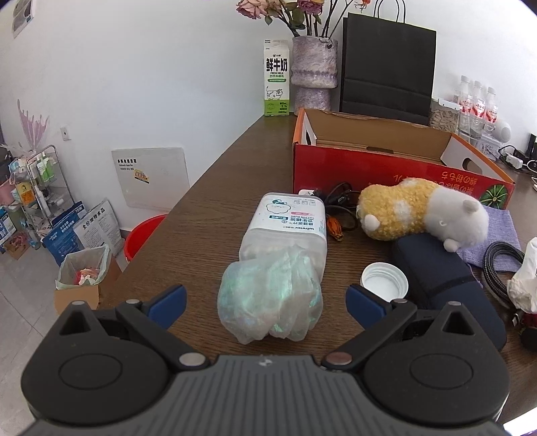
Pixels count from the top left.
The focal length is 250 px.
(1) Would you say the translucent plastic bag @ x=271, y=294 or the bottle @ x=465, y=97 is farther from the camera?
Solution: the bottle
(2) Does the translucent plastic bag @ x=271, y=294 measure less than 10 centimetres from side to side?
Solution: yes
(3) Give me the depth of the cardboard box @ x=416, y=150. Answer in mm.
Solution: 441 millimetres
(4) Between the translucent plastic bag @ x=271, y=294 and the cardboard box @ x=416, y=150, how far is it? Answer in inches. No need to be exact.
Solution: 19 inches
